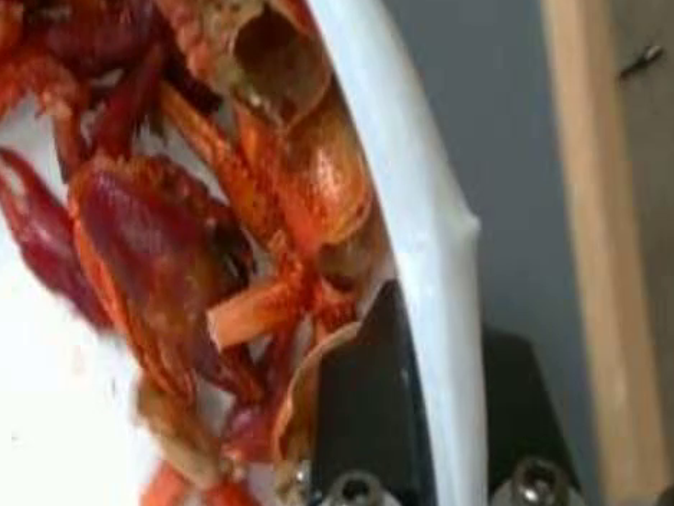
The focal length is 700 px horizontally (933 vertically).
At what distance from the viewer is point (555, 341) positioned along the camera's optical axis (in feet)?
0.858

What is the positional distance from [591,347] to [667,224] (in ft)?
2.475

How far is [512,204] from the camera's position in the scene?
0.276m

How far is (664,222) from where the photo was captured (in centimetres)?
92.1

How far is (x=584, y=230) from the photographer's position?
0.836 ft

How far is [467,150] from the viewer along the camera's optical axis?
29.4cm

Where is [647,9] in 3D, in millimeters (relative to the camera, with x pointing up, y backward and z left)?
(252, -951, -430)

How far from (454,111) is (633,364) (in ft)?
0.352

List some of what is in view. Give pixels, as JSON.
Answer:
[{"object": "container", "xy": [430, 223]}]

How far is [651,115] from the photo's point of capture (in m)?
0.942

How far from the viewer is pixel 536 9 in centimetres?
26.9

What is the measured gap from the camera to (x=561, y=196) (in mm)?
261

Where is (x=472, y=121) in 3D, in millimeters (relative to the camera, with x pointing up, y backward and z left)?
(41, -292, -57)
